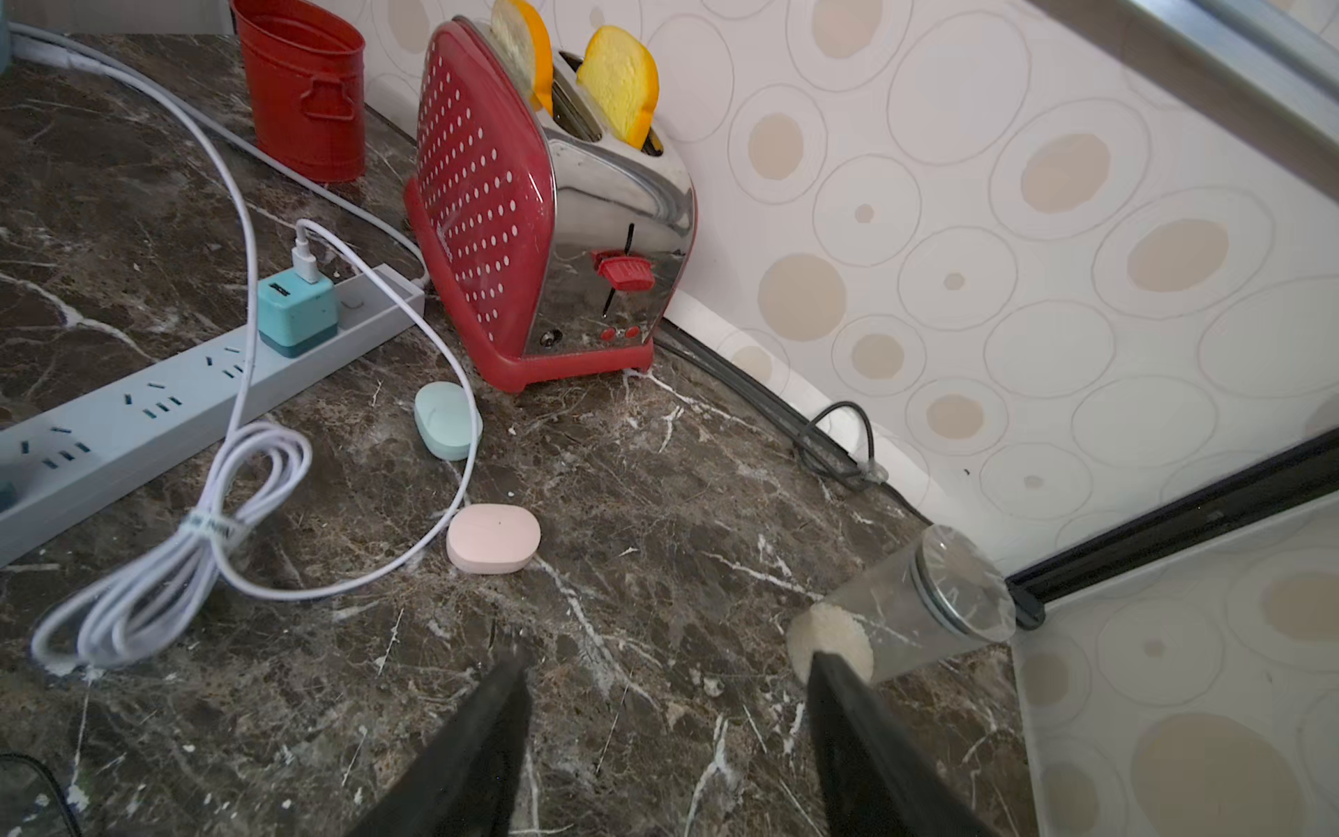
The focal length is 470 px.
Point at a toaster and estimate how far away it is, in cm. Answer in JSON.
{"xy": [492, 219], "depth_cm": 34.1}
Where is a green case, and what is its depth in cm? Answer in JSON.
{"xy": [448, 422], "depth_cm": 34.7}
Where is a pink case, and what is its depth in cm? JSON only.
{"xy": [496, 536], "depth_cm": 31.2}
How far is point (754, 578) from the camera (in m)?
0.41
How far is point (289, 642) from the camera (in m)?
0.26
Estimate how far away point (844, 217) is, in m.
0.49
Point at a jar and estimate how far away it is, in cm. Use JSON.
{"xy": [913, 609], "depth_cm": 29.2}
